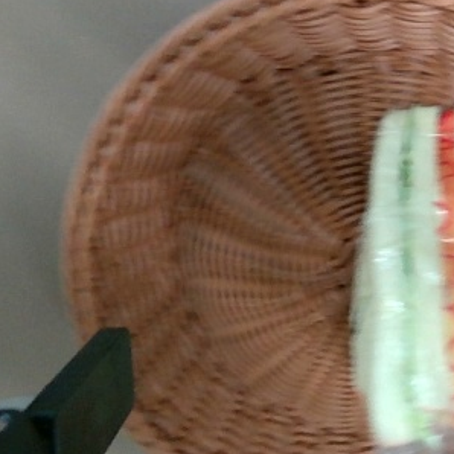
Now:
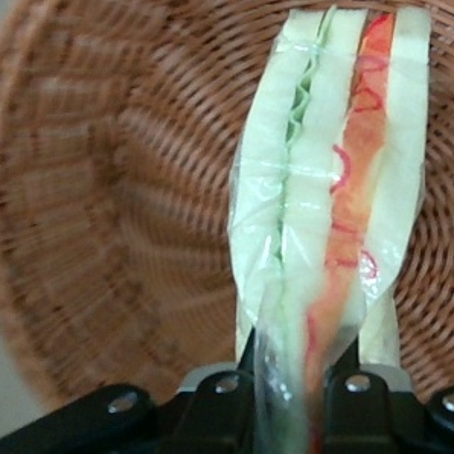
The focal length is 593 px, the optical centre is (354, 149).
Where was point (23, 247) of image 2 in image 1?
[107, 285]
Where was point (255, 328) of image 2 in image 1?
moved
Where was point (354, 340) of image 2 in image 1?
moved
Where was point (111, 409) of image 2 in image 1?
on the gripper
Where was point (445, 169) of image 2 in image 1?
out of view
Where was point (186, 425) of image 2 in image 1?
on the gripper
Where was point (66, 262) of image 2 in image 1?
[138, 296]
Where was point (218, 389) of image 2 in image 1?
on the gripper
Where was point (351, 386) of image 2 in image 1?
on the gripper
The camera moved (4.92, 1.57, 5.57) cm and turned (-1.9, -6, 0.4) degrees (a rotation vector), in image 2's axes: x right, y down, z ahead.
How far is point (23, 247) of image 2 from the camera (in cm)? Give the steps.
Match in image 1: (107, 285)
Lens distortion: small
With the camera's turn undone = (107, 285) rotated by (1.9, 6, -0.4) degrees = (179, 261)
Parallax in x = 179 - 23 = 156 px
Pixels from centre = 179 - 354 = -175 px
Depth = (focal length * move right - pixels from centre * move ahead) / parallax = (593 * 4.92 - (-175) * 5.57) / 156 = (2917.56 - (-974.75)) / 156 = 3892.31 / 156 = 25.0 cm
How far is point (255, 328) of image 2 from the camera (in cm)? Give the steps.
Match in image 1: it moved, so can't triangulate
Depth: about 13.6 cm
